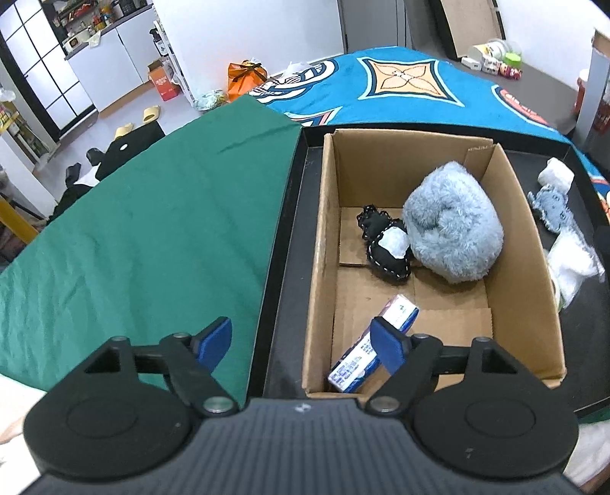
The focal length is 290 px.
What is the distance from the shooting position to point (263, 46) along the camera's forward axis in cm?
119.3

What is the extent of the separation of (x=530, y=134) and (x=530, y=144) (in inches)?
0.63

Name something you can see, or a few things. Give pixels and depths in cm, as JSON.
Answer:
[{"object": "small blue-white packet", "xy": [357, 362], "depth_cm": 16.2}, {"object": "black pouch", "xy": [385, 248], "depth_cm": 22.9}, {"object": "cardboard box", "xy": [324, 236], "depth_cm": 17.0}]

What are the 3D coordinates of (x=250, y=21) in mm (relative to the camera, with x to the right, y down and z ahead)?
(-258, -1176, 1059)

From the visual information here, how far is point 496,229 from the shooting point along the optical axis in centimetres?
17.3

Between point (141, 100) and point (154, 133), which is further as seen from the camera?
point (141, 100)

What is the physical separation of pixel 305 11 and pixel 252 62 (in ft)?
1.527

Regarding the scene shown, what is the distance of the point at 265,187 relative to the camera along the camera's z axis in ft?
1.152

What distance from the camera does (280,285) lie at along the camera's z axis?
0.262 metres

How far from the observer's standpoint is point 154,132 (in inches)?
39.06

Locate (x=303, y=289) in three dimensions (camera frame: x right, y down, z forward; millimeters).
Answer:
(2, 33, 260)

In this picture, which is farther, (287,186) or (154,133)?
(154,133)

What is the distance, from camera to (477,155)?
0.201 m

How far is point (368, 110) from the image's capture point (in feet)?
1.310

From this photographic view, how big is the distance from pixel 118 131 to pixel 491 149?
1.970 meters

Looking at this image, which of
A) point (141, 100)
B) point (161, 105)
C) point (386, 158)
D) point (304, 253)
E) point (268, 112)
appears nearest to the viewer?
point (386, 158)

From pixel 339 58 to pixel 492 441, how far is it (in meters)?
0.674

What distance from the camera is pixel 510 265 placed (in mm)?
175
